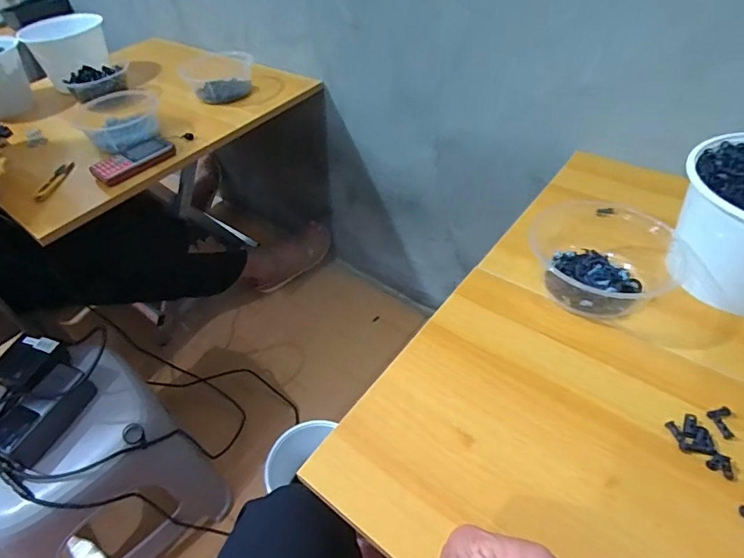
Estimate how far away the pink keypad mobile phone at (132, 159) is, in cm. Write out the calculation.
Edge pixels: (96, 178), (170, 141)
Real size across the line of sight ≈ 13.3 cm
Size in pixels = √((170 - 96)² + (178 - 141)²) = 83 px
Focal length ≈ 460 px
Depth = focal length · real size / size in pixels = 460 · 13.3 / 83 = 73.7 cm
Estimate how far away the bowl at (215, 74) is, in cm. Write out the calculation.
Edge pixels: (178, 74), (251, 74)
Real size across the line of sight ≈ 14.6 cm
Size in pixels = 251 - 178 = 73 px
Depth = focal length · real size / size in pixels = 460 · 14.6 / 73 = 92.0 cm
